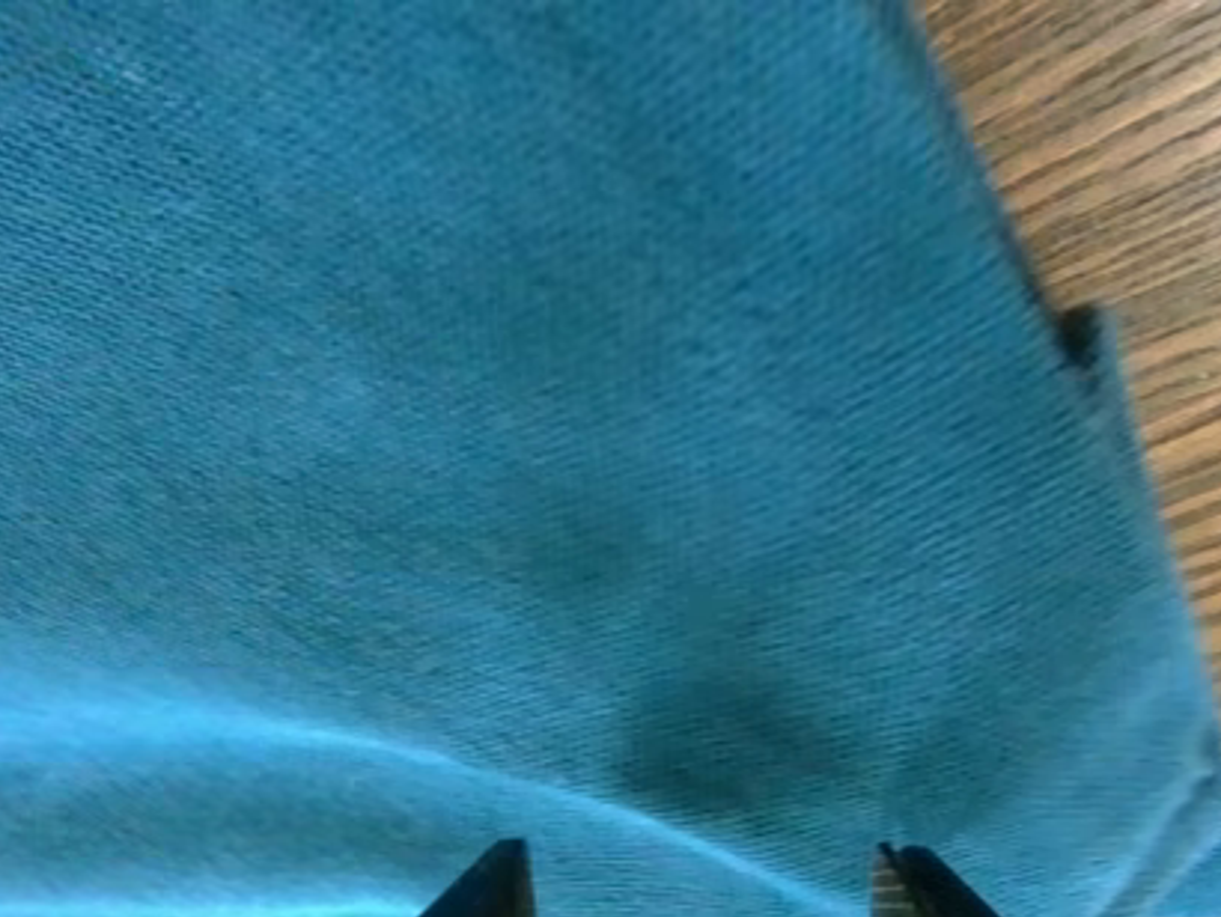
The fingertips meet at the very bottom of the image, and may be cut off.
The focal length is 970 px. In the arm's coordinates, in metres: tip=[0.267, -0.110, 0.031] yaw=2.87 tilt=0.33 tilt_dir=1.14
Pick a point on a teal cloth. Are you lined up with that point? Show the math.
Teal cloth: pixel (460, 445)
Going straight down, the gripper lands at: (744, 610)
Offset right in the image: about -0.032 m
Offset up in the image: about 0.023 m
Image right, in the arm's axes = (cos(yaw), sin(yaw)) = (cos(2.87), sin(2.87)) = (-0.963, 0.268)
Image up, in the arm's axes = (-sin(yaw), cos(yaw)) = (-0.268, -0.963)
Move = offset right * image right + offset up * image up = -0.032 * (-0.963, 0.268) + 0.023 * (-0.268, -0.963) = (0.025, -0.031) m
Goal = tip + move = (0.267, -0.110) + (0.025, -0.031) = (0.292, -0.141) m
Distance to move = sqrt(0.025^2 + (-0.031)^2) = 0.040 m
Lined up (within 0.02 m)? 0.040 >= 0.02, so no
